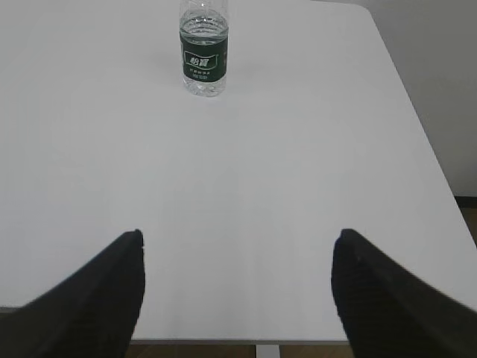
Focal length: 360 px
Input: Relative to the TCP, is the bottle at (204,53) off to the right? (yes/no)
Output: No
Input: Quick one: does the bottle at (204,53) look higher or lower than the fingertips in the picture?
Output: Higher
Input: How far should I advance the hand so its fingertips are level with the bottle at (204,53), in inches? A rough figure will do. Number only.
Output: 14
